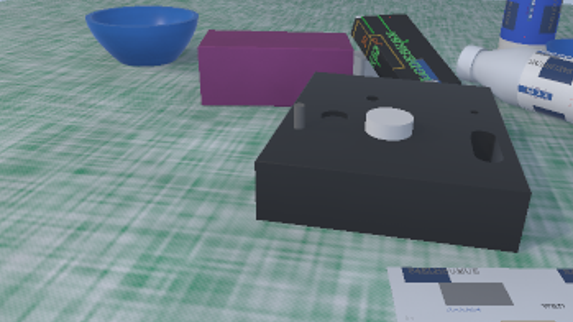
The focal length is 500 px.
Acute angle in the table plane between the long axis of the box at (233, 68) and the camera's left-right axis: 0 deg
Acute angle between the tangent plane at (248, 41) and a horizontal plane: 2 deg
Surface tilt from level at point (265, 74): 90 deg
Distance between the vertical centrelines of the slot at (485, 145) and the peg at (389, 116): 50 millimeters
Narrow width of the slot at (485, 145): 14 millimeters
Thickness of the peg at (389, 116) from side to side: 25 millimeters
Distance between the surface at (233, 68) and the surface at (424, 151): 177 millimeters
